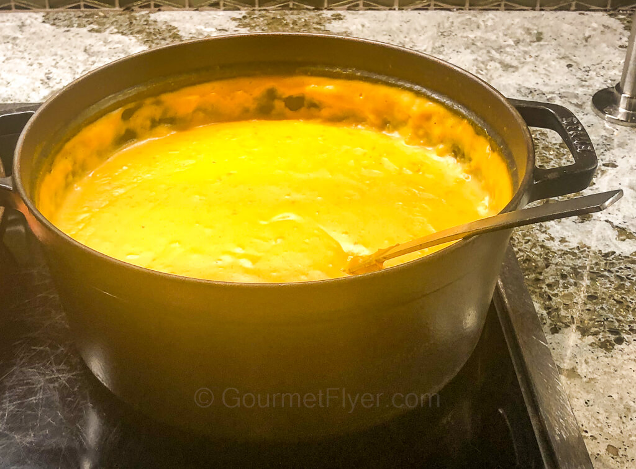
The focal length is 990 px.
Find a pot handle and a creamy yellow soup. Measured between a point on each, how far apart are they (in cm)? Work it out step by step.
Pot handle: pixel (573, 142), depth ≈ 53.9 cm
Creamy yellow soup: pixel (270, 178), depth ≈ 66.1 cm
Gap in the image plane ≈ 17.2 cm
Depth gap = 66.1 − 53.9 = 12.2 cm
Distance = √(gap in the image plane² + depth gap²) = √(17.2² + 12.2²) = 21.1 cm
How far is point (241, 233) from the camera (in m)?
0.591
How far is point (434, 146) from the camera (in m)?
0.674
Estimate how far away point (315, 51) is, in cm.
66.1
